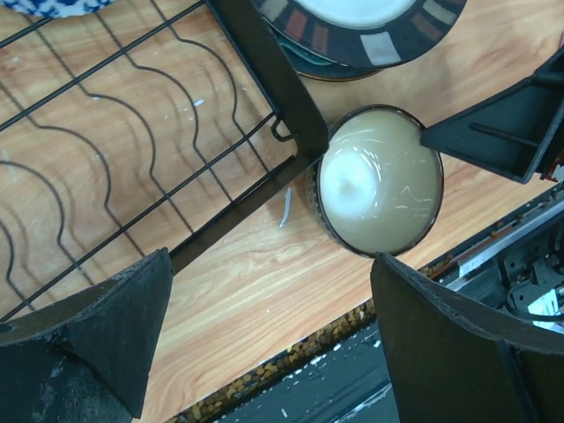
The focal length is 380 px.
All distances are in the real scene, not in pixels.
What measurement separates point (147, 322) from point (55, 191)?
178 millimetres

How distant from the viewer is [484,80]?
39.5 centimetres

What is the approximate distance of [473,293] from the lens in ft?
1.317

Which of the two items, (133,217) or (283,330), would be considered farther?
(283,330)

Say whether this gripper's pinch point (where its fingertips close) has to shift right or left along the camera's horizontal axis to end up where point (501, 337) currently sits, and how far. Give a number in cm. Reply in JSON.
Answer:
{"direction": "right", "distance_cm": 4.6}

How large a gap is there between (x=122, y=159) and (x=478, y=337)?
0.826 ft

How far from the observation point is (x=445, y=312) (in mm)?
89

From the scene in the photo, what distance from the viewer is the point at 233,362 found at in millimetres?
303

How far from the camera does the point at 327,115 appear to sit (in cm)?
32.7

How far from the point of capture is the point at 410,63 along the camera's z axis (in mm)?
358

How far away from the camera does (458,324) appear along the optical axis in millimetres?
82

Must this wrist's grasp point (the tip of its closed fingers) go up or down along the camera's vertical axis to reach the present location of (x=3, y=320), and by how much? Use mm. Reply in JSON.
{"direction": "down", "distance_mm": 49}

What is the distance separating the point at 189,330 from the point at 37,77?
8.06 inches

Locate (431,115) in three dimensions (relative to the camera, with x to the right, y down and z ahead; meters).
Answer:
(0.144, -0.093, 0.370)

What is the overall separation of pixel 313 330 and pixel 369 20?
251mm

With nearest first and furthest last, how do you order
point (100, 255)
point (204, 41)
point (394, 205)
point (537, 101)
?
point (537, 101)
point (100, 255)
point (204, 41)
point (394, 205)

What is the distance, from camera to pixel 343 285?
339 millimetres

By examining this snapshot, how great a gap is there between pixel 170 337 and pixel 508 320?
24.9cm

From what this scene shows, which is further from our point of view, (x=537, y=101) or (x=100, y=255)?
(x=100, y=255)

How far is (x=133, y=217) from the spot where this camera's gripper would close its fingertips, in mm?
159

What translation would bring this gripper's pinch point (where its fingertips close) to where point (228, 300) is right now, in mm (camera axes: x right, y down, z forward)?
(-38, 52, 150)

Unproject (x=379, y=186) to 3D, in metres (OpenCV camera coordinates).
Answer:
(0.083, -0.022, 0.330)

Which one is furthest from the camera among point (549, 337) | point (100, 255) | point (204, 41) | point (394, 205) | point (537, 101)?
point (394, 205)

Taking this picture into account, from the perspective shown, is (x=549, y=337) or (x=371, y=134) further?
(x=371, y=134)

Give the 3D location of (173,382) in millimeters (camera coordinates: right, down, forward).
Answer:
(-83, 130, 285)

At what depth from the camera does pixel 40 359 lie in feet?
0.207

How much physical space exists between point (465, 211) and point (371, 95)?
15.8 cm
